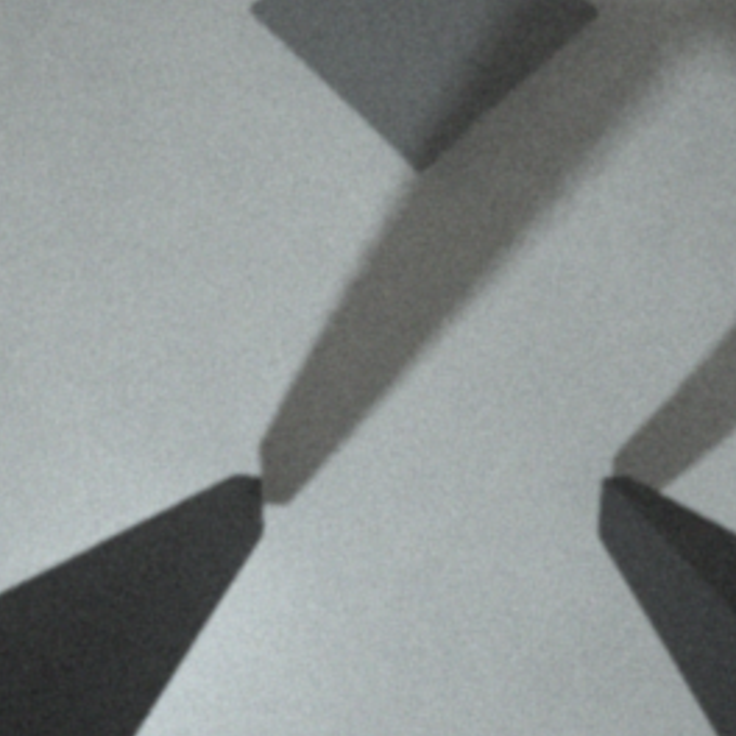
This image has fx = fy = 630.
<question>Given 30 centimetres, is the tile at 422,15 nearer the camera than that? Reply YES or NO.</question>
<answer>YES</answer>
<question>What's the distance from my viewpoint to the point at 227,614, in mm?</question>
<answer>170</answer>
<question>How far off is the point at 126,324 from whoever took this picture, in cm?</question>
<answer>16.1</answer>
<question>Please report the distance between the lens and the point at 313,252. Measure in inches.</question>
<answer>6.0</answer>
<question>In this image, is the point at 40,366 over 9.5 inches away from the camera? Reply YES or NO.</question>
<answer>NO</answer>
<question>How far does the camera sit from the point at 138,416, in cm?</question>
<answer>16.4</answer>
